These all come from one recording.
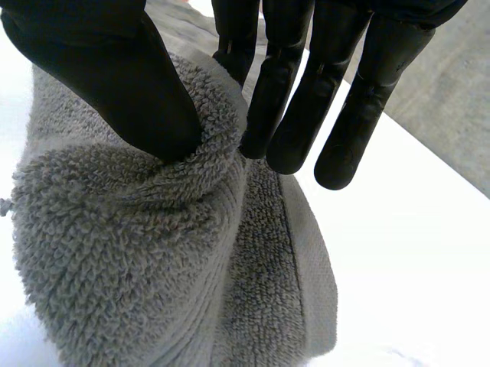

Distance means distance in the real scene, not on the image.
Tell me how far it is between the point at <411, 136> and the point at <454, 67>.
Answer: 143 millimeters.
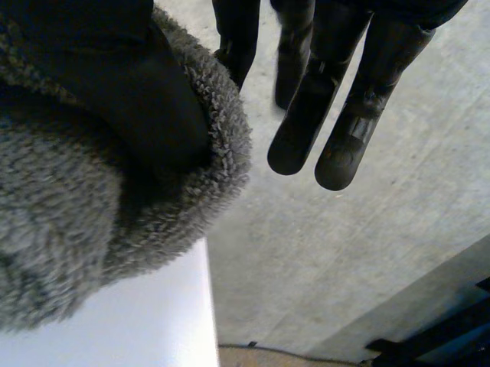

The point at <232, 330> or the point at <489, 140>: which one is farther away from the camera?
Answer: The point at <232, 330>.
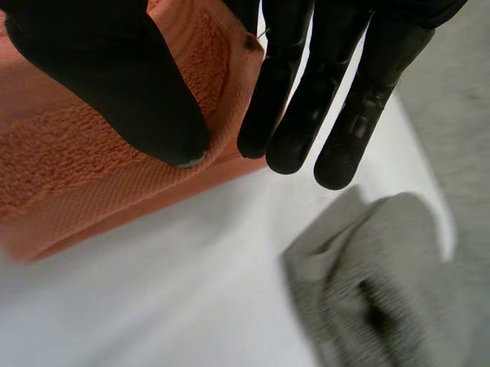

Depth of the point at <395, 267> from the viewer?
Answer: 234 millimeters.
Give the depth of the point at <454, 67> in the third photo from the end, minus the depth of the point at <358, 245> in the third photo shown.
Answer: 316 millimeters.
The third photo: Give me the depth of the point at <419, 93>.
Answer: 558 millimeters.
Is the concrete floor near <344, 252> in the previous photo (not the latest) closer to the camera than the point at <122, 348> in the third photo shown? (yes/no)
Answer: No.
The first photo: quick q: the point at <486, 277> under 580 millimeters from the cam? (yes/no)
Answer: Yes.
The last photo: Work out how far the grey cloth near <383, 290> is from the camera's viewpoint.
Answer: 215 millimeters.
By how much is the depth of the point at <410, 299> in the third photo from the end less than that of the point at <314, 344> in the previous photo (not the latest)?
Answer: 793 millimeters.
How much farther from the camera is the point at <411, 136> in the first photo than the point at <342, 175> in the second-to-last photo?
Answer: 491 millimeters.
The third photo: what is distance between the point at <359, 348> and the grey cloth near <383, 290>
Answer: 43 millimeters.
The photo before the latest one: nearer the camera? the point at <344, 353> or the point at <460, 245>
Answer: The point at <460, 245>.
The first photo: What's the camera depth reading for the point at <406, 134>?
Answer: 601 millimeters.
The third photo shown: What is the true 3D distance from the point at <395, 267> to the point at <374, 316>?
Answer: 45 millimeters.
